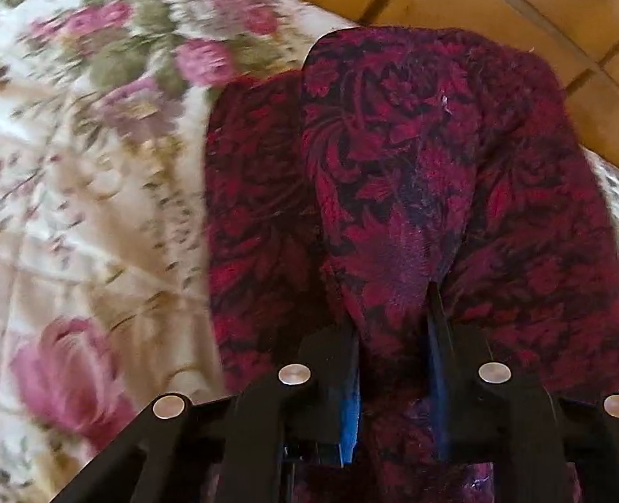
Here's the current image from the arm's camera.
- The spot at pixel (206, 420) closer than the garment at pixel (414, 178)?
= Yes.
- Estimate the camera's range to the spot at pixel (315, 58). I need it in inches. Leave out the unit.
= 5.8
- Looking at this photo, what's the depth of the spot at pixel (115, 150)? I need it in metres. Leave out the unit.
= 0.235
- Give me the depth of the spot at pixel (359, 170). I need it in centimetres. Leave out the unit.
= 13.0
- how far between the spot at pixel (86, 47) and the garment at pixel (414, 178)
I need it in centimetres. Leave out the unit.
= 27.3
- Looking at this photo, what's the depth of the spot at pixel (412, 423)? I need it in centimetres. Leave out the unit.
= 11.2
